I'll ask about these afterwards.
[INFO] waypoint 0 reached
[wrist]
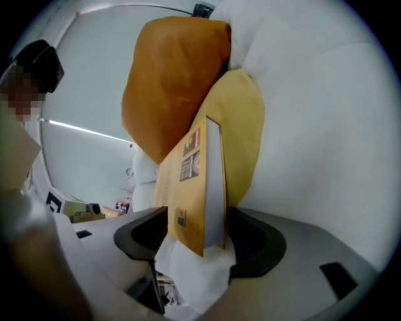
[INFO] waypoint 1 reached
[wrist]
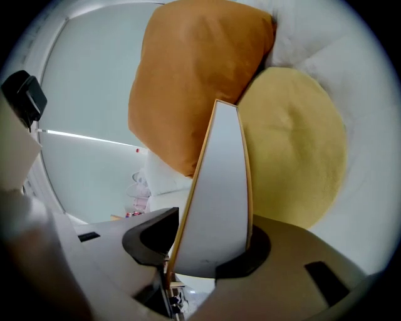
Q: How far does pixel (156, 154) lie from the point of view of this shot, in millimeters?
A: 329 mm
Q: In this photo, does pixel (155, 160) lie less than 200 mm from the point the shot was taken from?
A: no
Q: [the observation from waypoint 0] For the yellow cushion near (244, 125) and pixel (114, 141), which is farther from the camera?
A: pixel (114, 141)
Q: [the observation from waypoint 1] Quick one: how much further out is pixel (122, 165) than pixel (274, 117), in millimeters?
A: 767 mm
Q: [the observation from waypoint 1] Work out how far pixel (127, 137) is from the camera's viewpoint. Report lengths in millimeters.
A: 739 mm
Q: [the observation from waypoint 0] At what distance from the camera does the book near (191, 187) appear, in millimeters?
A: 108 mm
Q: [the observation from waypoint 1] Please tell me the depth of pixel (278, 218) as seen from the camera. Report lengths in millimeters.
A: 74 mm
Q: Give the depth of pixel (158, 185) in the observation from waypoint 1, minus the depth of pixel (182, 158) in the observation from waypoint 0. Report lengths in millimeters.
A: 258 mm
